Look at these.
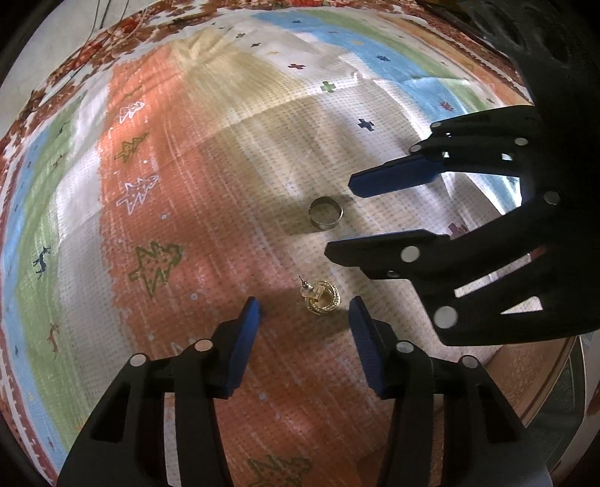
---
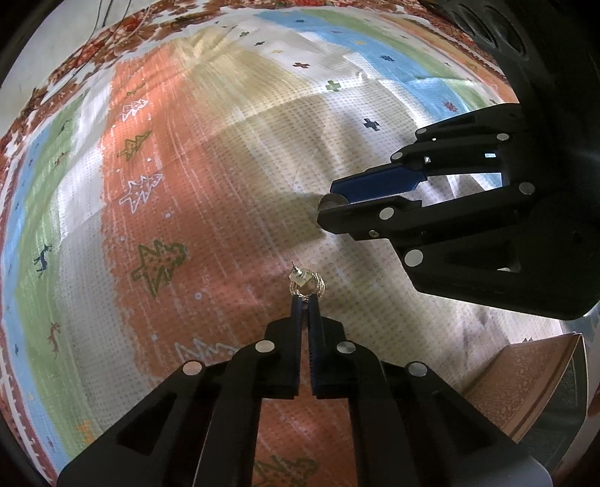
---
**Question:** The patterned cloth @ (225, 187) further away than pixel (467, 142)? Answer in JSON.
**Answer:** {"result": true}

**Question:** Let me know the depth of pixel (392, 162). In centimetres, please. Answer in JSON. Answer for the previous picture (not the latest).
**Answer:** {"result_cm": 11.7}

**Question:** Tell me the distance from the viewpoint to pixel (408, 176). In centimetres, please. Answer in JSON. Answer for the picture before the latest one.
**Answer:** {"result_cm": 11.5}

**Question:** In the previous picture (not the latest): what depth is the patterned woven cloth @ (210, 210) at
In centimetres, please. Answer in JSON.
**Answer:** {"result_cm": 13.9}

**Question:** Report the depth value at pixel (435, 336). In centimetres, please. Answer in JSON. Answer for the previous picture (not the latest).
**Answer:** {"result_cm": 11.6}

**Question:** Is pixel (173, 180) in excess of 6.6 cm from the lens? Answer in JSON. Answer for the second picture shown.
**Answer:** {"result": true}

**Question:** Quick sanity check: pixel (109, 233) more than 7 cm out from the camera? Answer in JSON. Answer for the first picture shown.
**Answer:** {"result": true}

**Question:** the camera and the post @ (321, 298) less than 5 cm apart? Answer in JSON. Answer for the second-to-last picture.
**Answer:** {"result": false}

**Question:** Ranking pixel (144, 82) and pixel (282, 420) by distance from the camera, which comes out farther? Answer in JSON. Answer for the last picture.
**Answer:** {"result": "pixel (144, 82)"}

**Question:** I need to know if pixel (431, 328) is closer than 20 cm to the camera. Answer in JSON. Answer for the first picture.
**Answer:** {"result": true}

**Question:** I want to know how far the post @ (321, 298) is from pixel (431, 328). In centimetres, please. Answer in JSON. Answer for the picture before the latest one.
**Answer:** {"result_cm": 7.1}

